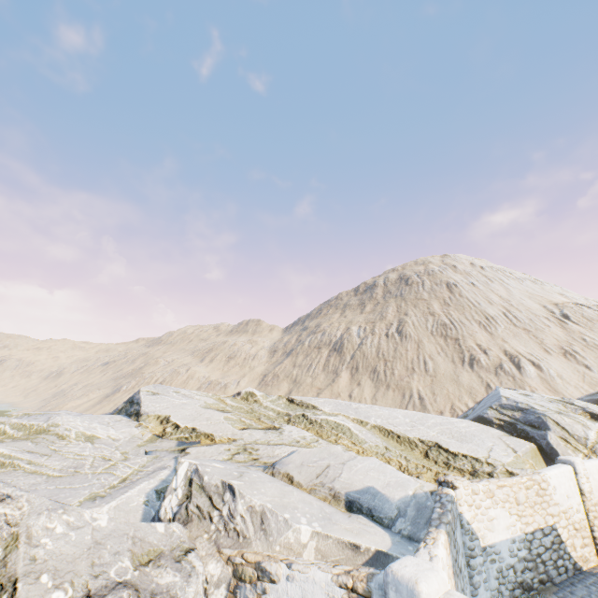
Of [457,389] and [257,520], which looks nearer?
[257,520]

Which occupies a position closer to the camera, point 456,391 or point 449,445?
point 449,445

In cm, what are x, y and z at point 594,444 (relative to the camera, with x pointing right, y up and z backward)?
(1495, -735, -1512)

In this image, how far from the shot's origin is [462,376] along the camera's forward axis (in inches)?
1838

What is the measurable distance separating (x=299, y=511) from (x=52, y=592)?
4207 millimetres

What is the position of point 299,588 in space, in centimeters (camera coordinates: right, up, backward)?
(1, -477, -493)

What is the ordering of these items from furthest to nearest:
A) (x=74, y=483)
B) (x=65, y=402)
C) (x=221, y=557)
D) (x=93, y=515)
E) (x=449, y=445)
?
(x=65, y=402) > (x=449, y=445) > (x=74, y=483) > (x=221, y=557) > (x=93, y=515)

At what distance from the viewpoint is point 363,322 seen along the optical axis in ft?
239

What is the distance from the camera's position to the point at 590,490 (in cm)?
1118

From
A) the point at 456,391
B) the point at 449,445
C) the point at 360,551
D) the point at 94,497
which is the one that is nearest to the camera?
the point at 360,551

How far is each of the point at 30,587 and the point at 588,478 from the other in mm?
16512

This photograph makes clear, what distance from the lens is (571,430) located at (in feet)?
51.4

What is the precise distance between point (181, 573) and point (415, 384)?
48.0 m

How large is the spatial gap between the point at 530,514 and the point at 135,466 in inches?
511

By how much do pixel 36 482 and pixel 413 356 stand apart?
5373 centimetres

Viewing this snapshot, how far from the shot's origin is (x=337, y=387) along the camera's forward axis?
174 ft

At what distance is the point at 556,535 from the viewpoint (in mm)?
10008

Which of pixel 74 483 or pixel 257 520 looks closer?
pixel 257 520

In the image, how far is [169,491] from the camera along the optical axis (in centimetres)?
660

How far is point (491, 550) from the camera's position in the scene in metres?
8.78

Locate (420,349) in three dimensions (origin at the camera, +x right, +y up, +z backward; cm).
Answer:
(2228, -938, -5506)

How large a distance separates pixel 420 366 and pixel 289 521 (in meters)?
50.3

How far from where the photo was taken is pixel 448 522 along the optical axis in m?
6.93
